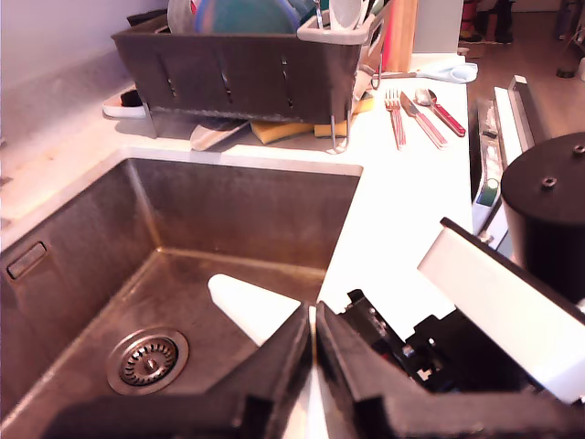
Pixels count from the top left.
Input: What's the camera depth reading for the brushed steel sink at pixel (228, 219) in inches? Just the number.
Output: 27.3
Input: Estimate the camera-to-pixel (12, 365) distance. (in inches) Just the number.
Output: 20.7
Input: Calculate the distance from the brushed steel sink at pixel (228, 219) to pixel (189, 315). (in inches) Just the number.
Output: 6.6
